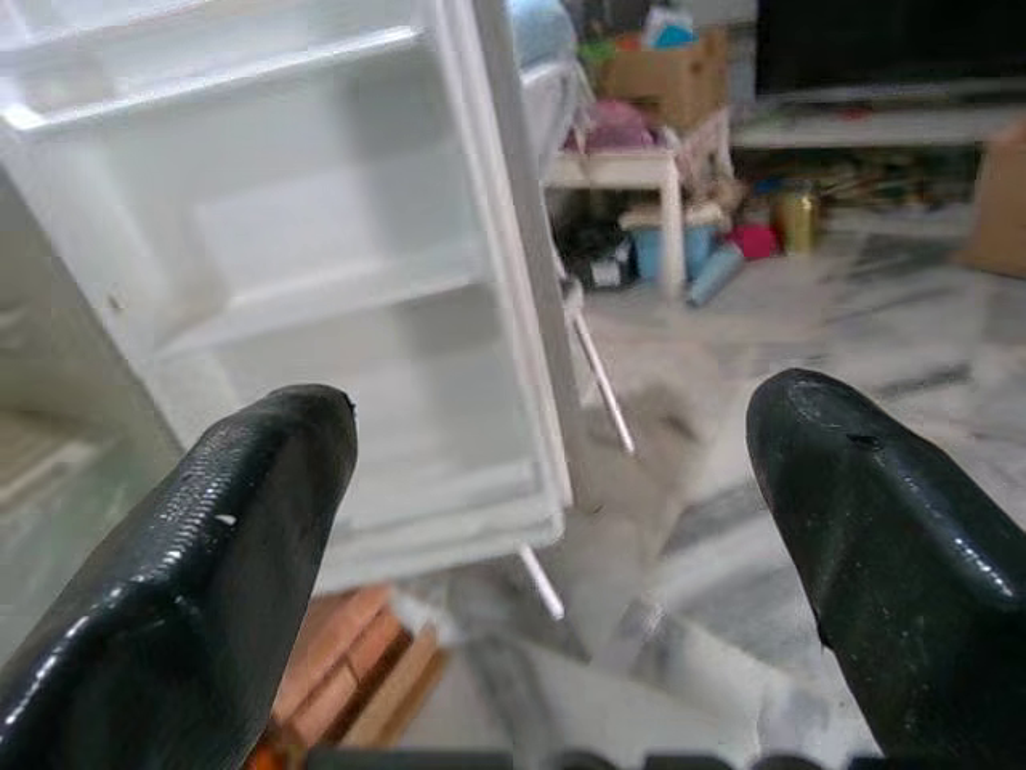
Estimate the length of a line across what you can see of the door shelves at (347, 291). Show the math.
Real size ≈ 29.5 cm
Endpoints: (183, 331), (482, 260)
Size in the image = √((482 − 183)² + (331 − 260)²) = 307 px
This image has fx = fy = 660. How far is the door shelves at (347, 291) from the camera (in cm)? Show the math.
Distance from the camera = focal length × real size ÷ size in the image = 660 × 29.5 ÷ 307 = 63.4 cm
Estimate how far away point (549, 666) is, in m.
0.95
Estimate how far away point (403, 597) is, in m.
1.10
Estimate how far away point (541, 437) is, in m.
0.69
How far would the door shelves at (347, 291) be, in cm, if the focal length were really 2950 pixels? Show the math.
Distance from the camera = focal length × real size ÷ size in the image = 2950 × 29.5 ÷ 307 = 283.5 cm
